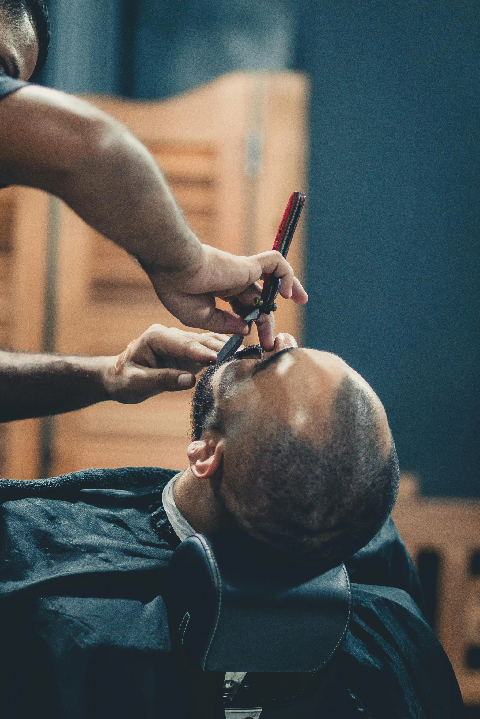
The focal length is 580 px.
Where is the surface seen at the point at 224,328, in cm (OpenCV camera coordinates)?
(-3, -7, 122)

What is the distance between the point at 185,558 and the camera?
3.45 ft

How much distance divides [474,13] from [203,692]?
3274mm

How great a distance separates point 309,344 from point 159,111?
1.35 meters

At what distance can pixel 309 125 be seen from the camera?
2990mm

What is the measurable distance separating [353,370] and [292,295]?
22 cm

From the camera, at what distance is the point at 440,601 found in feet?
8.75

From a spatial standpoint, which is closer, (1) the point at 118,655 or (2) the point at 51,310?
(1) the point at 118,655

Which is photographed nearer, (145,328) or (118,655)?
(118,655)

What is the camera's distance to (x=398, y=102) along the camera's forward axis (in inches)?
117

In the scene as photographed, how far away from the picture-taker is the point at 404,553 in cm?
148

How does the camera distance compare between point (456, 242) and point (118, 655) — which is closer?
point (118, 655)

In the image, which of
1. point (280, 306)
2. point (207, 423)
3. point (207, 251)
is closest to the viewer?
point (207, 251)

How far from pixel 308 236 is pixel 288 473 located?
2159 mm

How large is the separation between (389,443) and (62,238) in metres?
2.12

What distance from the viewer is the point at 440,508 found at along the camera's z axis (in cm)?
268

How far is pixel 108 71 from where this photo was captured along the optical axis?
2.88 meters

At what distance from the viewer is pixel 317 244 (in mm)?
3014

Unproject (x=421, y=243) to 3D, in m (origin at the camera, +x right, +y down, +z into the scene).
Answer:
(0.94, -0.60, 3.01)

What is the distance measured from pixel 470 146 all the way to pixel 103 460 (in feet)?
8.00

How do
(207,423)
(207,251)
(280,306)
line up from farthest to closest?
1. (280,306)
2. (207,423)
3. (207,251)

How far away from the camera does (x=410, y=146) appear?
299 centimetres

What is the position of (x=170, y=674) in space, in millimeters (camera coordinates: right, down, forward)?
(-129, 588, 1083)
